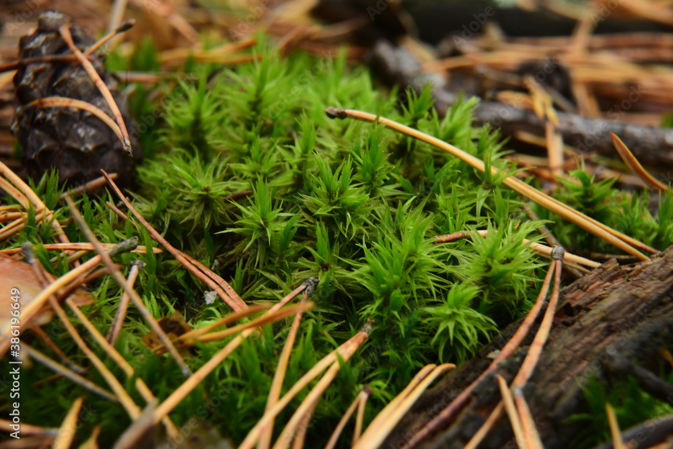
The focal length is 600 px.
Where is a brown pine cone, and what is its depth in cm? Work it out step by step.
Pixel: (68, 125)
Edges: (38, 17), (92, 178)
Apparent size = √((92 − 38)² + (178 − 17)²) = 170 px
True size ≈ 3.6 cm
Distance = focal length × true size / apparent size = 600 × 3.6 / 170 = 12.7 cm
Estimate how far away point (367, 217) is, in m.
0.116
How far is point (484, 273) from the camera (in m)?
0.106
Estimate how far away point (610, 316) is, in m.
0.101
